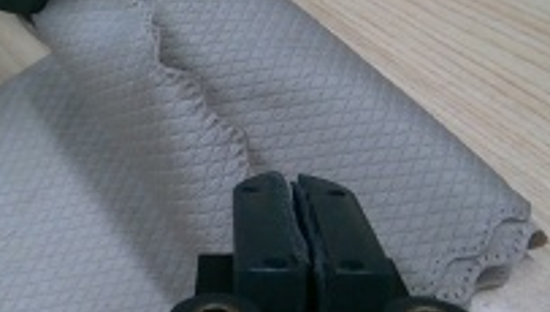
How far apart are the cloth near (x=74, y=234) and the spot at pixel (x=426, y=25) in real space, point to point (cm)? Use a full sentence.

A straight line from the cloth near (x=74, y=234) to the spot at pixel (x=426, y=25) would be 11.5 cm long.

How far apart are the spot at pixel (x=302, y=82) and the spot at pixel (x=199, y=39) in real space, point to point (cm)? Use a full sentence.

A straight line from the spot at pixel (x=302, y=82) to the spot at pixel (x=199, y=39) would be 2.7 cm long.

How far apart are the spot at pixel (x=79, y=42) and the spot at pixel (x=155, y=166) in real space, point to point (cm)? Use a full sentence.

A straight line from the spot at pixel (x=79, y=42) to the spot at pixel (x=155, y=166) would be 3.9 cm long.

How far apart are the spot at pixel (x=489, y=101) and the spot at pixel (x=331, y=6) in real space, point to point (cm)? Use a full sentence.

A straight line from the spot at pixel (x=489, y=101) to the spot at pixel (x=331, y=6) would be 5.4 cm long.

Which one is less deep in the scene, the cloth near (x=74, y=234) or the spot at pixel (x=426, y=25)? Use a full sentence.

Comparing the cloth near (x=74, y=234) and the spot at pixel (x=426, y=25), the smaller distance from the camera belongs to the cloth near (x=74, y=234).

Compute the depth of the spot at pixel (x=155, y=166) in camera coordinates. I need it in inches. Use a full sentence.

The distance between the lens and the spot at pixel (x=155, y=166) is 4.7 in.

